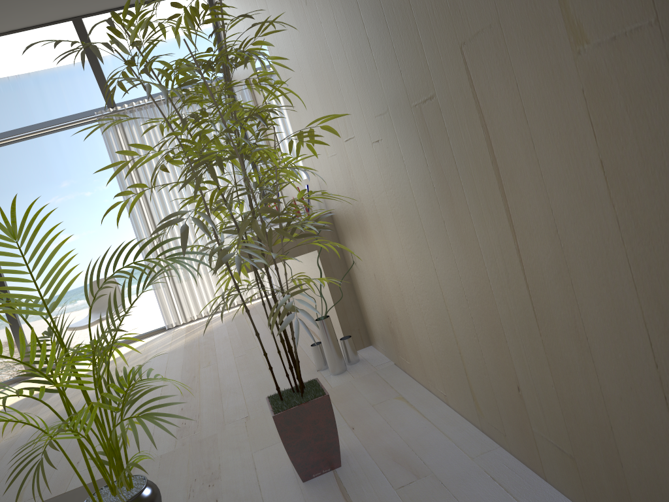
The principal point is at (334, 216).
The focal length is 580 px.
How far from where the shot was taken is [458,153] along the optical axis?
1489 millimetres

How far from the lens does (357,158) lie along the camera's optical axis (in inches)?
92.7

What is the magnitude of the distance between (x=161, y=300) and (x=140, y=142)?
1460 mm

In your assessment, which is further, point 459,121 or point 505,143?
point 459,121

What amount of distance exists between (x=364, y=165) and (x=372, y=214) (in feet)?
0.75

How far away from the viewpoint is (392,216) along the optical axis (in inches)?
85.1

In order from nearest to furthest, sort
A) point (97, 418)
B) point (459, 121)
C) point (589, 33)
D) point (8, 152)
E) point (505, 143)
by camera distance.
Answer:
point (589, 33) → point (505, 143) → point (459, 121) → point (97, 418) → point (8, 152)

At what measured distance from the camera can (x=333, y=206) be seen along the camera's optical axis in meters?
3.03

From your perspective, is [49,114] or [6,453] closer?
[6,453]

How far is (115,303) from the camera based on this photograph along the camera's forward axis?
1.89 m

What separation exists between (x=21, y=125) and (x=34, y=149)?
641mm

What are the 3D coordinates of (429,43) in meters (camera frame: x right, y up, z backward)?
(0.24, 0.44, -1.46)

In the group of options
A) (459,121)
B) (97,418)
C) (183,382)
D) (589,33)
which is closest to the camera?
(589,33)

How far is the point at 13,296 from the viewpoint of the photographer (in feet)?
5.48

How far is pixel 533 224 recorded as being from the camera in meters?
1.26

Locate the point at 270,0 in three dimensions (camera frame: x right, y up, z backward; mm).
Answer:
(-330, 1108, -2969)

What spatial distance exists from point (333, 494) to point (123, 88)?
60.2 inches

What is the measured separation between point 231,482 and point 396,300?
95 centimetres

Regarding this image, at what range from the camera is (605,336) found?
1.13m

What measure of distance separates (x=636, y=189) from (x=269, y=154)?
110cm

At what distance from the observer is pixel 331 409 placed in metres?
1.95

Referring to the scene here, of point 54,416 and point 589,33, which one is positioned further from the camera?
point 54,416

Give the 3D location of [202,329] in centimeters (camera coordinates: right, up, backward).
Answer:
(-114, -98, -502)
